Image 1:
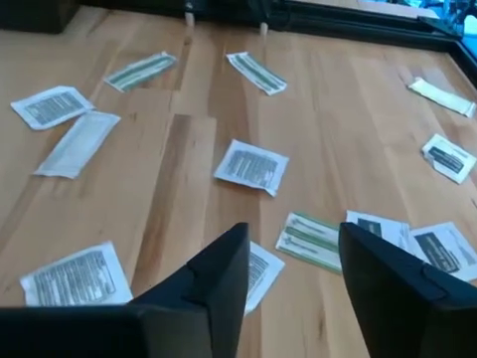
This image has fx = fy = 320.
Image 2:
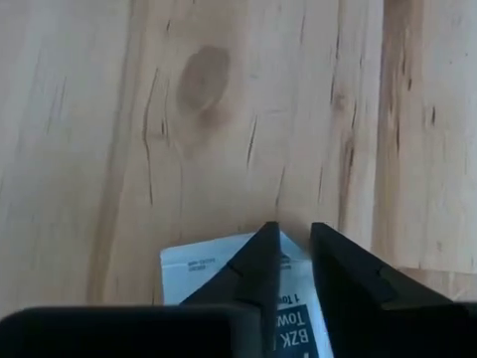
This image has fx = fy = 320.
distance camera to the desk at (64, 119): 3.9 in.
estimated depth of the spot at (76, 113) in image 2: 3.9 in.
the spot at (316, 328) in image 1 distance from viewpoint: 8.4 in.
